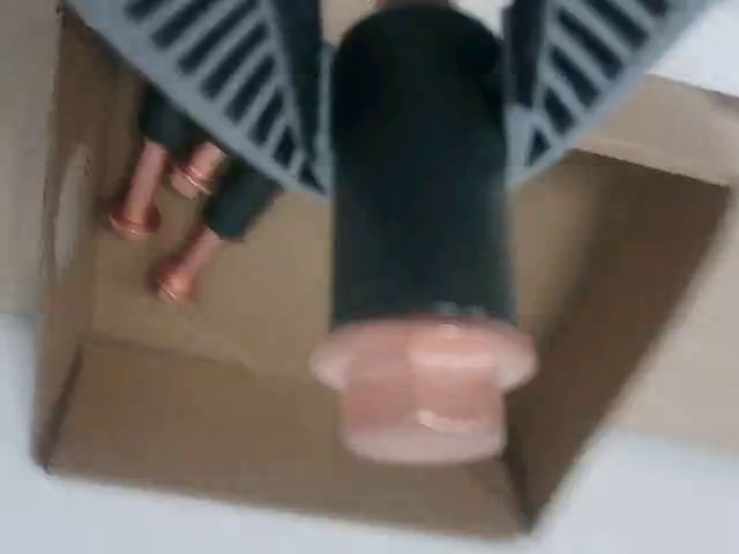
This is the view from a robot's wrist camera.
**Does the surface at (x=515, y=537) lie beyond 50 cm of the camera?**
no

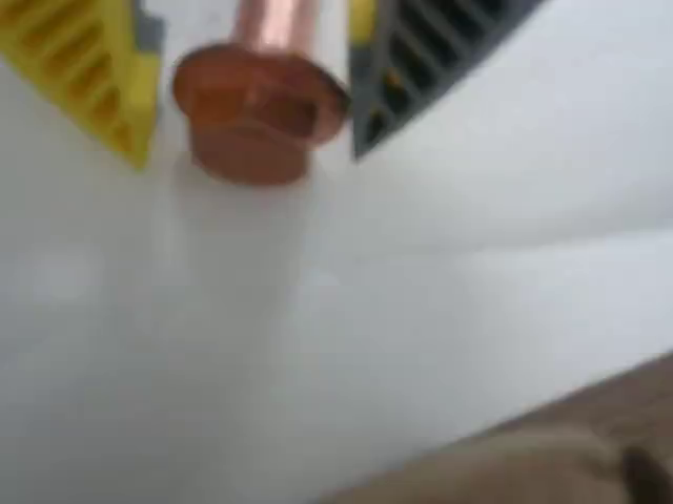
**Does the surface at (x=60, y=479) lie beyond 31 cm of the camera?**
no

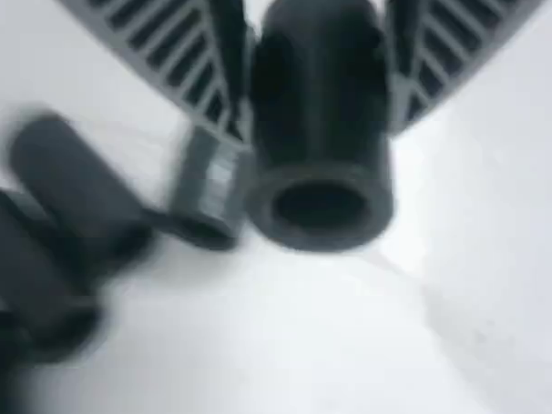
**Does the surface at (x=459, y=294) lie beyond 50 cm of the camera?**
no

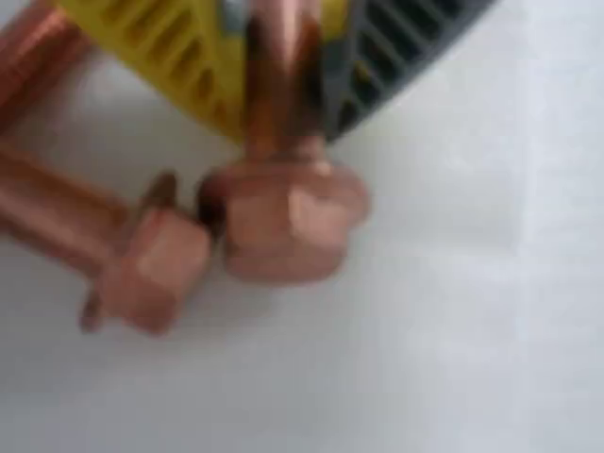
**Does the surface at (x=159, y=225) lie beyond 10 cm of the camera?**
no

